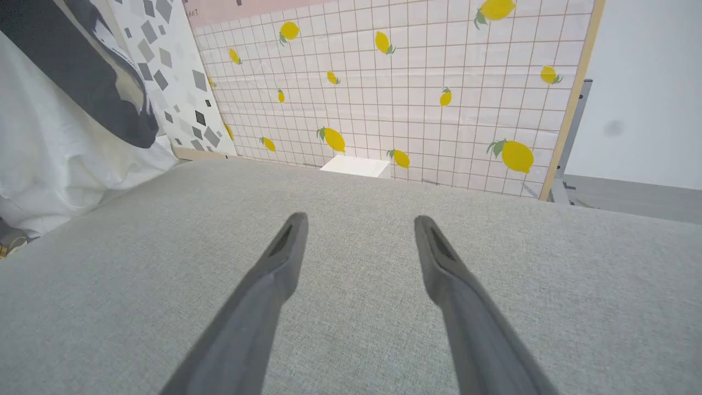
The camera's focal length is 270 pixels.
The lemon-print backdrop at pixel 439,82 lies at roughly 74.1 cm from the camera.
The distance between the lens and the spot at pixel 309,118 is 100.8 cm.
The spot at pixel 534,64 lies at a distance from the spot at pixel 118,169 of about 88.2 cm.
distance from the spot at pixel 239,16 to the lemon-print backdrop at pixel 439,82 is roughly 71.3 cm
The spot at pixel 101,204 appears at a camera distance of 45.7 cm.
